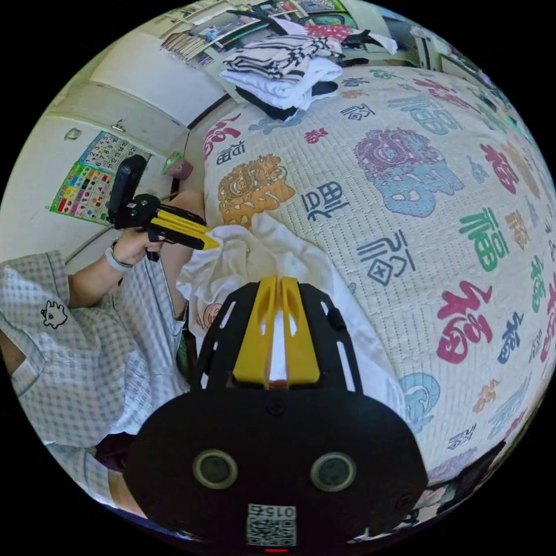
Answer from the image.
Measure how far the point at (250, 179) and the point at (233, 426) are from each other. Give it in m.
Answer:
0.333 m
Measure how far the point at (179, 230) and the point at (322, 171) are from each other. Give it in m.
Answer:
0.222 m
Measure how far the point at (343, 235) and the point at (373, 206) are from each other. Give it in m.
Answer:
0.057 m
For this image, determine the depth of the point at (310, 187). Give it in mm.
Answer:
216 mm
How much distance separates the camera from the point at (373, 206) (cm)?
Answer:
17.5 cm
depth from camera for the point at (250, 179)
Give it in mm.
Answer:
268 mm
